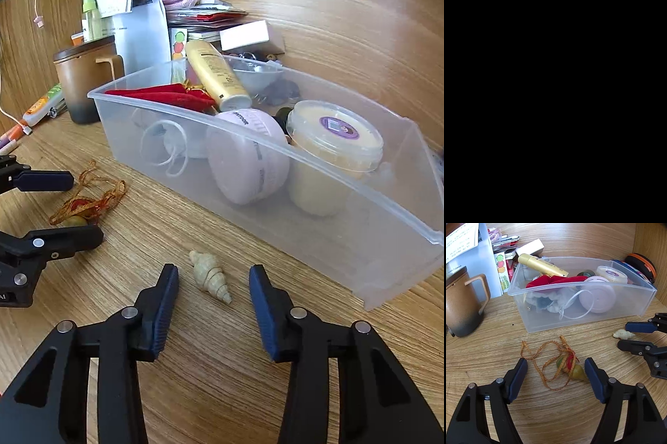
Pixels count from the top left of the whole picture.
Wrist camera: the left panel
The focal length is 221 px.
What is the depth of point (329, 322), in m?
0.109
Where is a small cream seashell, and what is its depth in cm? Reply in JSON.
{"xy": [210, 276], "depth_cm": 11.6}
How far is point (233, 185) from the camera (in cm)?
12.2
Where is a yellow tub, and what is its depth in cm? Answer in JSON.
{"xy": [335, 137], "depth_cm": 11.0}
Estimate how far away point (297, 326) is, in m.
0.066
